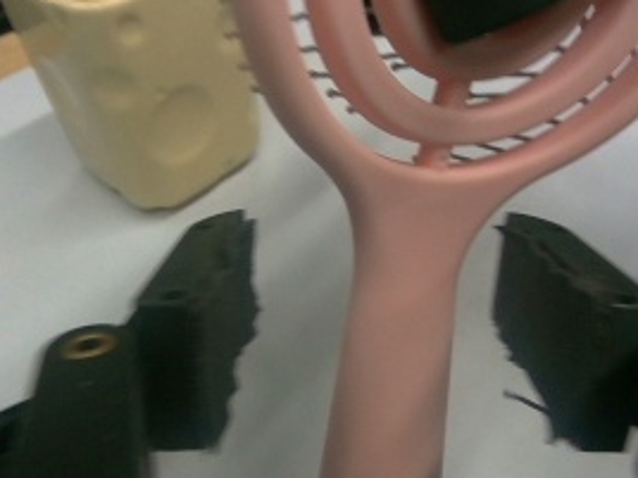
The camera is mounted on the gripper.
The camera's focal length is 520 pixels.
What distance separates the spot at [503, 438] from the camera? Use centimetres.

Approximately 19 cm.

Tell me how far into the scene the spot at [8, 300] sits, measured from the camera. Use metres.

It's 0.23 m away.

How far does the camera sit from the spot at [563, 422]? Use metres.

0.08 m or so.

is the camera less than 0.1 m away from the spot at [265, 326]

no

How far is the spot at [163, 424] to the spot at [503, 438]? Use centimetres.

Best guess: 15 cm.

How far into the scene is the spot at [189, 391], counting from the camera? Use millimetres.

77 mm from the camera.

